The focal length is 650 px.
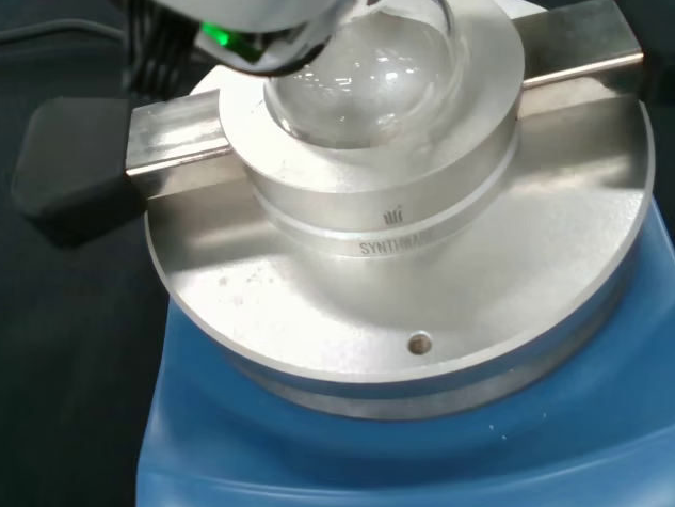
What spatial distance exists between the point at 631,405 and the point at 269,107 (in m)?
0.117

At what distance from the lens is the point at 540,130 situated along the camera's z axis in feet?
0.572

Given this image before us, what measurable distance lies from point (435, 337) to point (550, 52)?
0.076 metres

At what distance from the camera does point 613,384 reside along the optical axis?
0.169m

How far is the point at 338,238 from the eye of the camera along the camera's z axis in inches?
6.41

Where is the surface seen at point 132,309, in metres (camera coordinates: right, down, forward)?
(-0.087, 0.024, 0.280)

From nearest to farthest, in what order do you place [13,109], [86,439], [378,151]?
[378,151] < [86,439] < [13,109]

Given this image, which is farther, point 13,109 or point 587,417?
point 13,109

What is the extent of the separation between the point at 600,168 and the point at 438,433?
80 mm

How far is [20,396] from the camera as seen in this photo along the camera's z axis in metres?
0.266

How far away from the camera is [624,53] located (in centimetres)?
15.7

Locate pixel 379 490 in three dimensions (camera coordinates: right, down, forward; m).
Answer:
(0.010, 0.059, 0.162)

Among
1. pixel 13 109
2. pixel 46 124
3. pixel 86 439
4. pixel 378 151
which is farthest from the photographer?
pixel 13 109

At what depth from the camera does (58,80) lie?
374 millimetres

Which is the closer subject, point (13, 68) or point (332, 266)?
point (332, 266)

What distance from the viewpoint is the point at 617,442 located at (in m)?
0.158

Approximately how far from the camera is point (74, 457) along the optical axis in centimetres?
24.8

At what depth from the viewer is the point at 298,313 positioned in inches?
6.37

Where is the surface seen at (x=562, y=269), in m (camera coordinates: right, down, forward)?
(0.053, 0.004, 0.155)

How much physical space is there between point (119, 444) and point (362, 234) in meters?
0.146

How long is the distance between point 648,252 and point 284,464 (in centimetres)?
11.9

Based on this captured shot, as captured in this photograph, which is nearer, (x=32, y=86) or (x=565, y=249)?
(x=565, y=249)

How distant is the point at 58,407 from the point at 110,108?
138 mm
